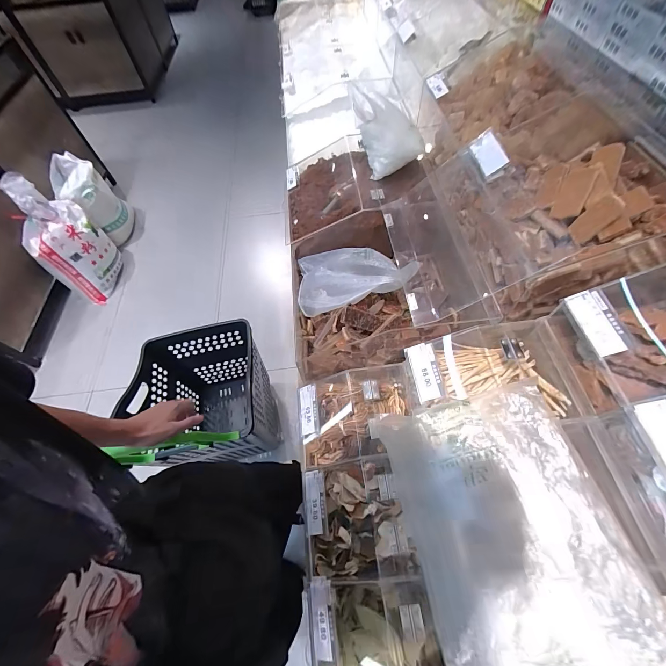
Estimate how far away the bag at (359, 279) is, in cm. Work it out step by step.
Opposite edges: (297, 302), (419, 263)
Actual span: about 30.0 cm
Span in pixels = sqrt((419 - 297)^2 + (302 - 263)^2) = 128 px
Focal length: about 310 px
Depth = focal length * actual span / span in pixels = 310 * 30.0 / 128 = 72.7 cm
